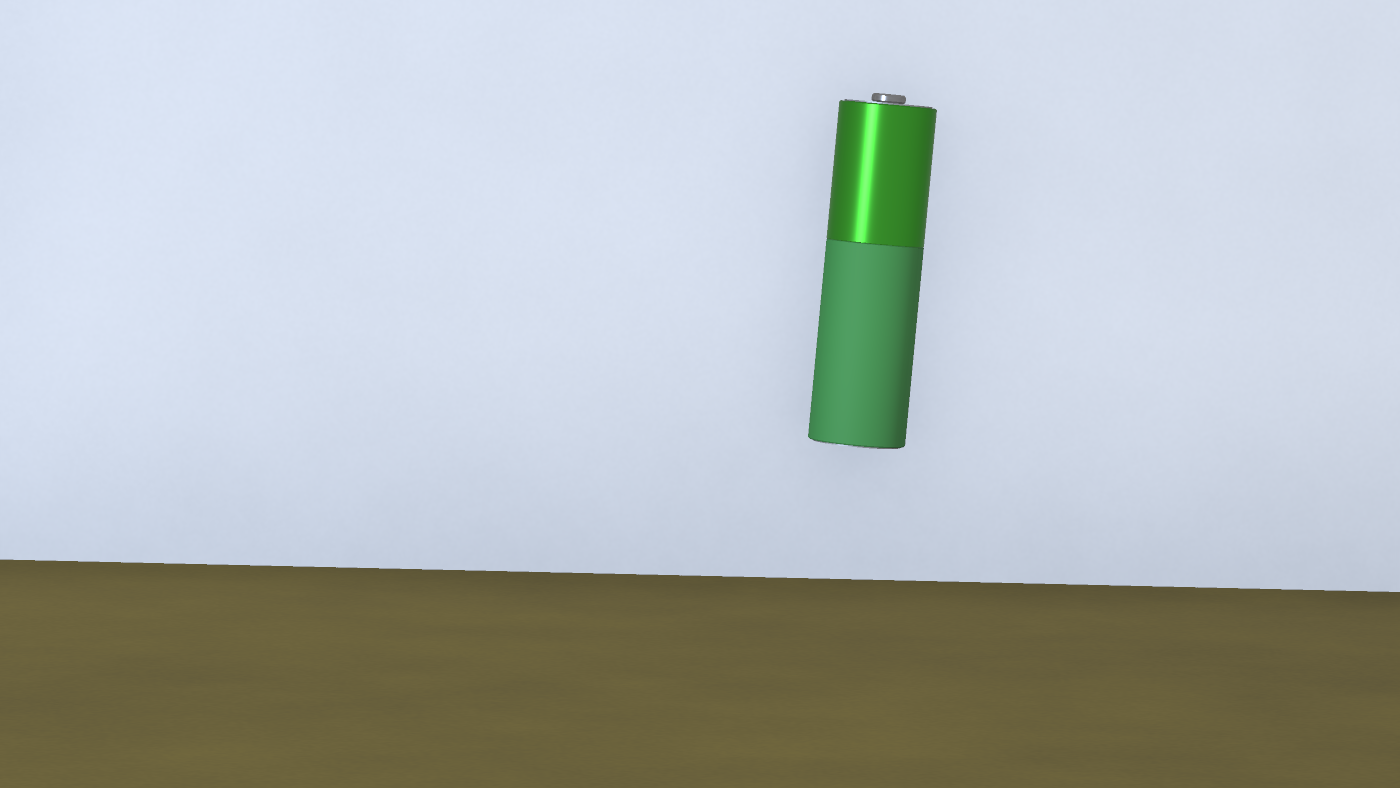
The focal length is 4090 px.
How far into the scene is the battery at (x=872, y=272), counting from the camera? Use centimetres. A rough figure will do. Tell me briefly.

Measured from the camera, the battery at (x=872, y=272) is 59 centimeters away.

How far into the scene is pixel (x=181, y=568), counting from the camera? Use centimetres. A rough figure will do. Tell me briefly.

Measured from the camera, pixel (x=181, y=568) is 60 centimeters away.

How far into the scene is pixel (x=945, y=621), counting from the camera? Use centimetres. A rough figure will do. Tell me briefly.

Measured from the camera, pixel (x=945, y=621) is 56 centimeters away.

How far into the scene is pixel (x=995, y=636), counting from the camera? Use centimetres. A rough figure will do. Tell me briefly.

Measured from the camera, pixel (x=995, y=636) is 55 centimeters away.

